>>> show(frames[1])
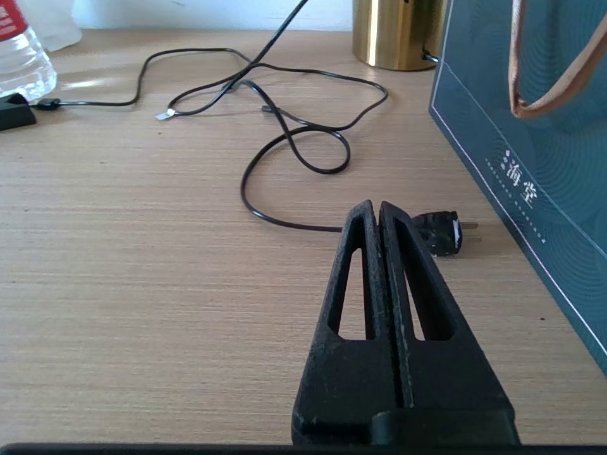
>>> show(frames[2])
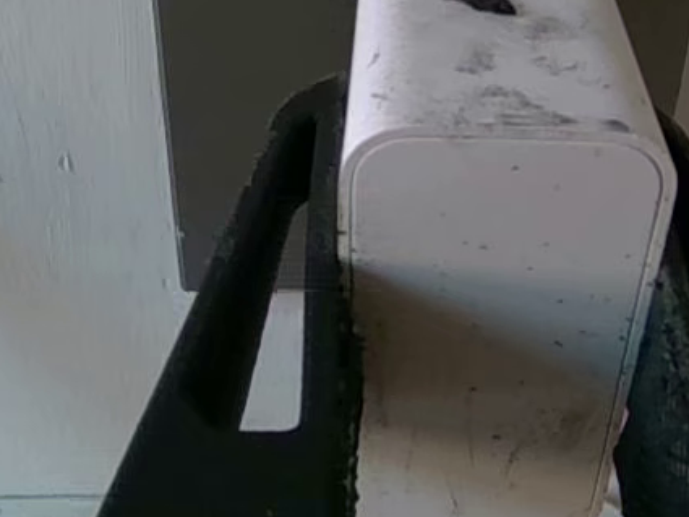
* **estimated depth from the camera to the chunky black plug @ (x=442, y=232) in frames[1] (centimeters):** 27.4
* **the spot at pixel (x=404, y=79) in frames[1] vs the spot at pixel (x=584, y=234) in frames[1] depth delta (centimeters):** 23.4
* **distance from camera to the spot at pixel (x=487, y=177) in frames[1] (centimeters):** 30.7
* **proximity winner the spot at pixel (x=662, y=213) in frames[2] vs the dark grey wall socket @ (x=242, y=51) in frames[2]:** spot at pixel (x=662, y=213) in frames[2]
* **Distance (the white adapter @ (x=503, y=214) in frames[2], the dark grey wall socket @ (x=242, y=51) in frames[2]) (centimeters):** 8.9
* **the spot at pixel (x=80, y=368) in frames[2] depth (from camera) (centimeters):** 22.3
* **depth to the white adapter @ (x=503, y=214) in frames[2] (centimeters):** 9.4
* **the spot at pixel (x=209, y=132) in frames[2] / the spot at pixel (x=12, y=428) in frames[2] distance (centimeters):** 9.1
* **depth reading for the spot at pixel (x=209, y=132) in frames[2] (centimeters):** 18.1
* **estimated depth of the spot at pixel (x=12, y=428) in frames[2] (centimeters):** 23.3
